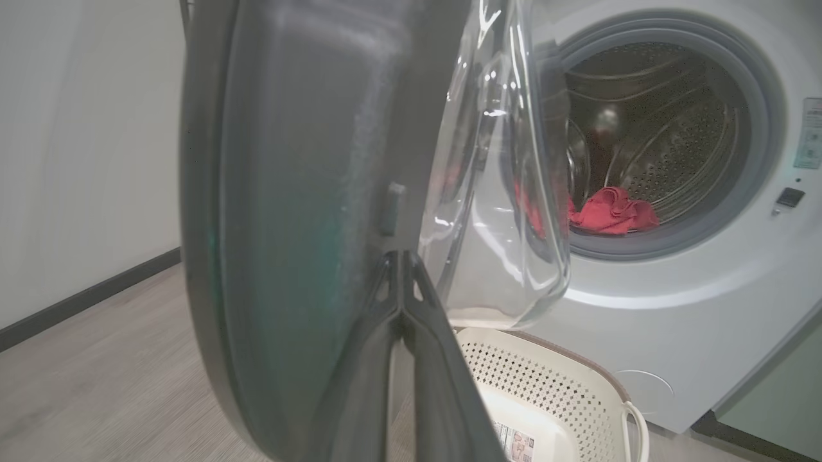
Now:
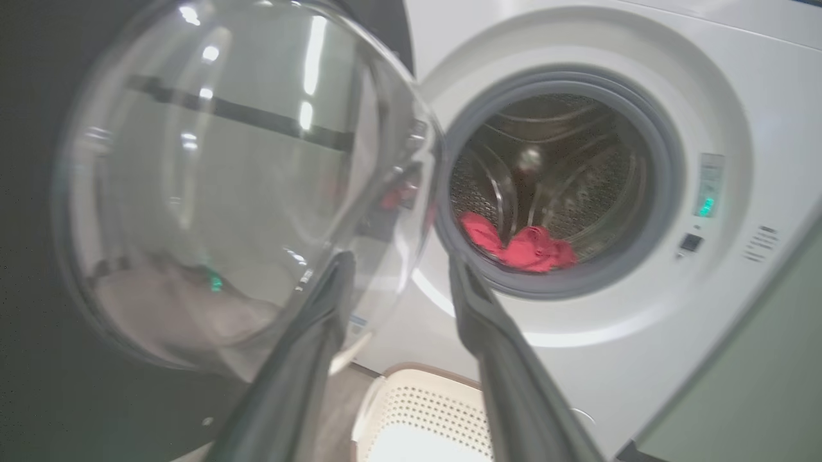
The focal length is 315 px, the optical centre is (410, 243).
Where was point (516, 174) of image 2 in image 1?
[590, 137]
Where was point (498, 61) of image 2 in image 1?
[577, 14]
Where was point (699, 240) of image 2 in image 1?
[800, 194]
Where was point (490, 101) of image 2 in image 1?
[568, 57]
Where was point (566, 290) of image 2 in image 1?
[645, 251]
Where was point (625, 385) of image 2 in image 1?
[708, 352]
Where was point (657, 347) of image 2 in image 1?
[747, 311]
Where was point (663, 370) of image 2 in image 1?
[752, 336]
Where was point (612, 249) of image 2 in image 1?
[699, 207]
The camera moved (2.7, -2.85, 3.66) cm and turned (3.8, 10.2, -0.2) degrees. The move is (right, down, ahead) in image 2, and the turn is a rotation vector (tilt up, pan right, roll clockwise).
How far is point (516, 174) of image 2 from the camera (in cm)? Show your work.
Match in image 1: (590, 137)
Lens distortion: small
Corrected for the turn = (590, 137) rotated by (-3.8, -10.2, 0.2) degrees = (520, 168)
Parallax in y = 168 − 174 = -6 px, too small to triangulate
Depth ≈ 76.0 cm
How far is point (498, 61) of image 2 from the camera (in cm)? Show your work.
Match in image 1: (577, 14)
Lens distortion: too large to triangulate
Depth ≈ 41.5 cm
